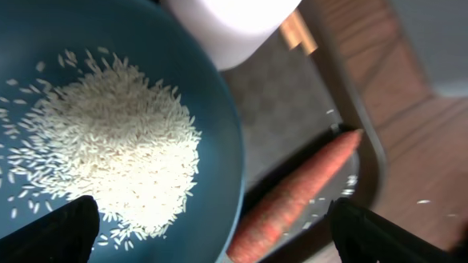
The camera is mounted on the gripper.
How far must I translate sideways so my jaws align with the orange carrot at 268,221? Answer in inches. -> For the orange carrot at 268,221: 1.5 in right.
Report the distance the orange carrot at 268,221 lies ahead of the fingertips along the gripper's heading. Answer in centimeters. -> Roughly 5.5 cm ahead of the tips.
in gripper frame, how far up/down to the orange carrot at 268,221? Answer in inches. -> Move 2.6 in down.
